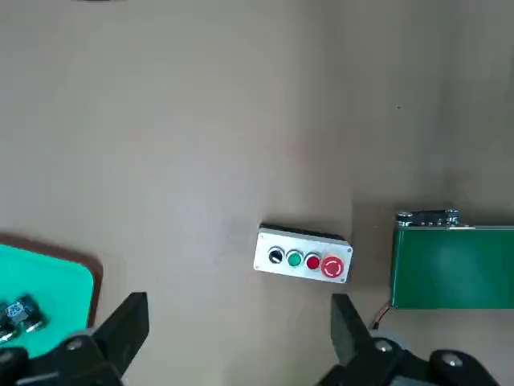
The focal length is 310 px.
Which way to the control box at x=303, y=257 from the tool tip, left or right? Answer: right
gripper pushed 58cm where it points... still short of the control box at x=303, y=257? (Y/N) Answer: N
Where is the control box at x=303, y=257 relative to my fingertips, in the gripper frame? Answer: 8.1cm right; 10.6cm down; 38.7cm forward
